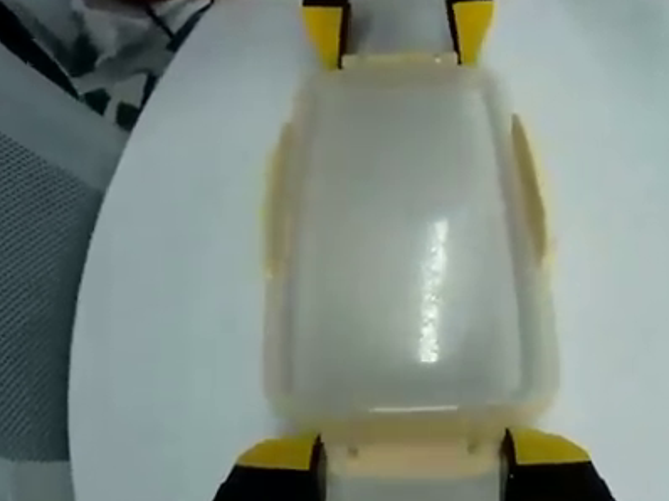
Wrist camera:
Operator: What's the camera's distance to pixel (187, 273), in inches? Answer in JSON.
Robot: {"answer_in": 6.4}
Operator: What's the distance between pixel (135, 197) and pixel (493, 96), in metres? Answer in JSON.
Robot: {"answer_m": 0.211}
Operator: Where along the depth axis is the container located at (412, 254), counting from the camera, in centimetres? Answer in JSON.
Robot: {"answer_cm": 13.4}
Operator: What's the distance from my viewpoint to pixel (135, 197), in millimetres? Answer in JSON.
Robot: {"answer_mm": 190}
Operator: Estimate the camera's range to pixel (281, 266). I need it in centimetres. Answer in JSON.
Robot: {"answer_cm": 15.0}
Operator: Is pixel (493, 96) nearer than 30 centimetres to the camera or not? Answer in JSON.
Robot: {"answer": true}
